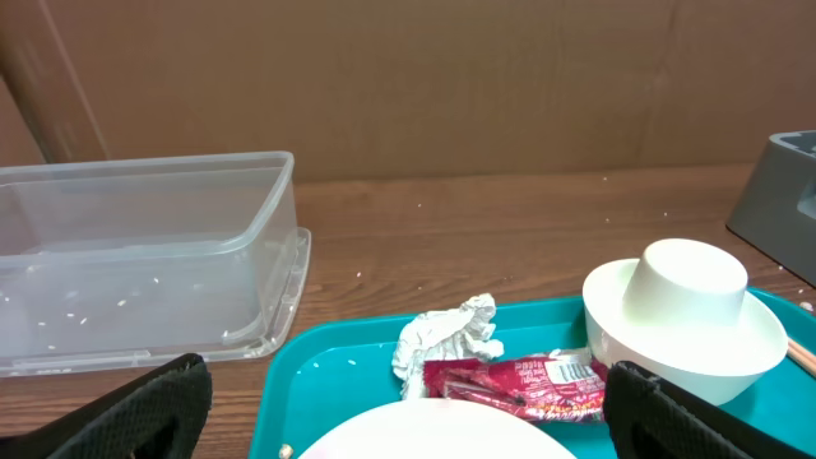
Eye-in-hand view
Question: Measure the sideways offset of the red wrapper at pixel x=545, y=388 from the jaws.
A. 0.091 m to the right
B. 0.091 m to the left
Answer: A

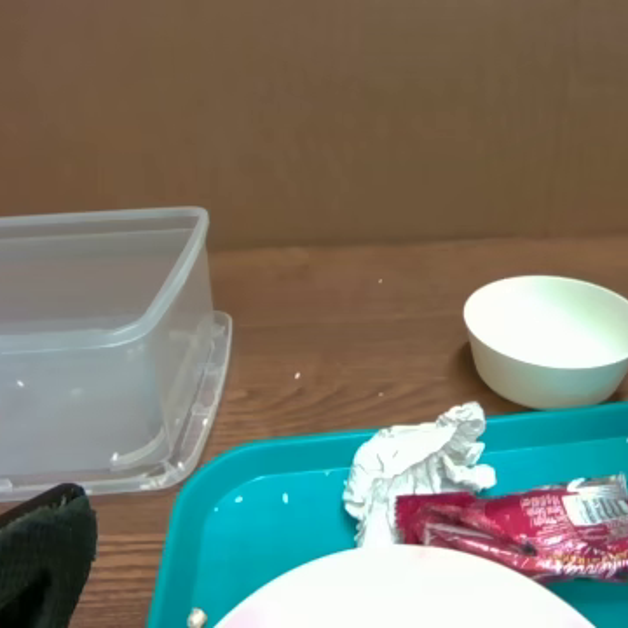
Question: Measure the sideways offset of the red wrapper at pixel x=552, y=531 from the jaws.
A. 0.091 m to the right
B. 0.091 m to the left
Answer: A

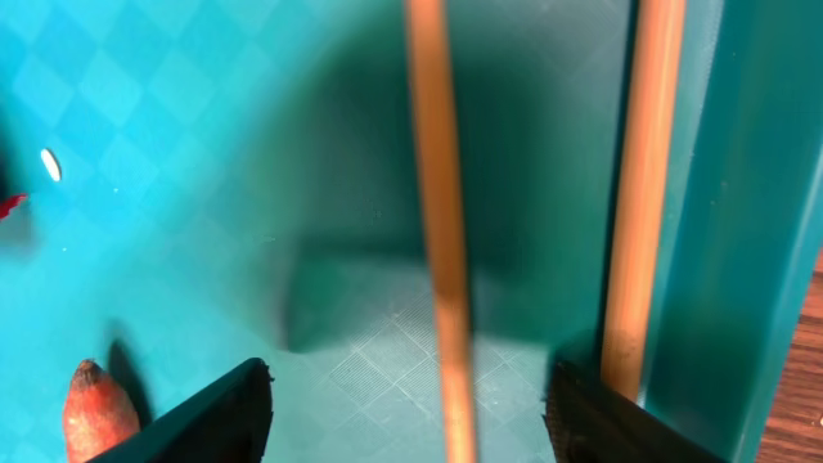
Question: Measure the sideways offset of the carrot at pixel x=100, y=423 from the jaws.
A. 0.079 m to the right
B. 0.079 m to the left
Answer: B

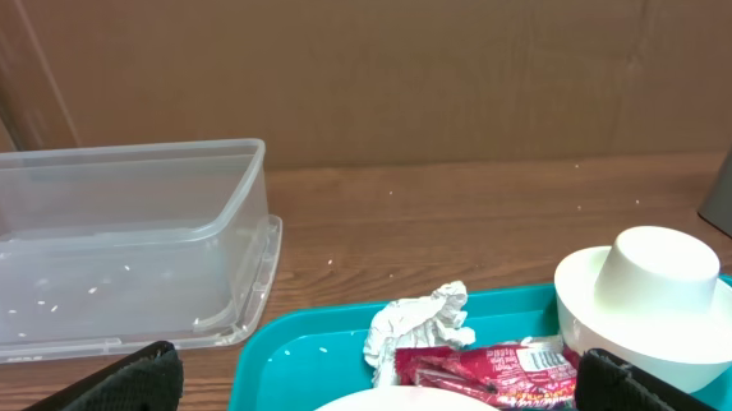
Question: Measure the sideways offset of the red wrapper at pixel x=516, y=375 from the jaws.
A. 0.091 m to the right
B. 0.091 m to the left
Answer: A

